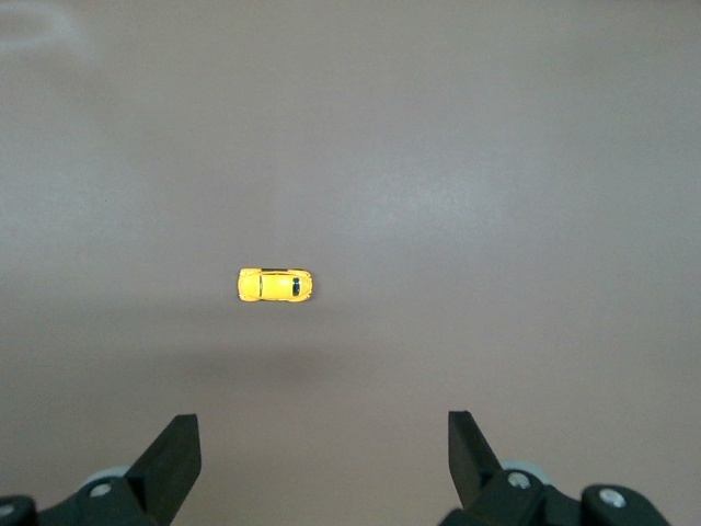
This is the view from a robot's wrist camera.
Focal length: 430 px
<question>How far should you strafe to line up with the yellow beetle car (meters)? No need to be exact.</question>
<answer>Should be 0.12m left.</answer>
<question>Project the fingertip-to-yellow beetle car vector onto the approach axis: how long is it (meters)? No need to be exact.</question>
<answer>About 0.42m along the axis.</answer>
